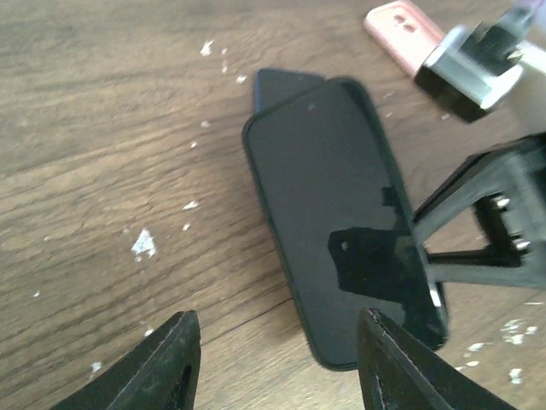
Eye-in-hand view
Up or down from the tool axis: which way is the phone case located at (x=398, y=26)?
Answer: It's up in the gripper's frame.
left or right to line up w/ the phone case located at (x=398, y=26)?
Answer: That's right.
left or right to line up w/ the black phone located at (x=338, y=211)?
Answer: That's right.
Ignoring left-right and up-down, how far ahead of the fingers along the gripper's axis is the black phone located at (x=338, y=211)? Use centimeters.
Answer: 9.0 cm along the approach axis.
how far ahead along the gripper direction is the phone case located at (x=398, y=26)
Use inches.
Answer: 15.1 in along the approach axis.
